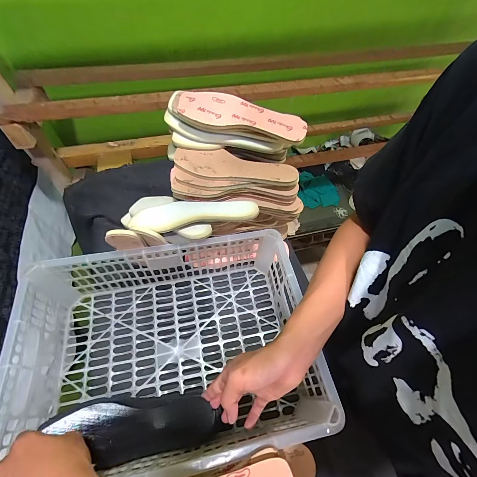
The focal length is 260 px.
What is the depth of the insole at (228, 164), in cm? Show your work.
Edge pixels: (174, 160), (298, 172)
Actual size ~ 24.6 cm
Size in pixels = sqrt((298 - 174)**2 + (172 - 160)**2) = 125 px
Distance = focal length * actual size / size in pixels = 260 * 24.6 / 125 = 51.2 cm
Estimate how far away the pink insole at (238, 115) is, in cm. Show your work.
Edge pixels: (168, 104), (307, 126)
Actual size ~ 26.7 cm
Size in pixels = sqrt((307 - 168)**2 + (126 - 104)**2) = 141 px
Distance = focal length * actual size / size in pixels = 260 * 26.7 / 141 = 49.2 cm
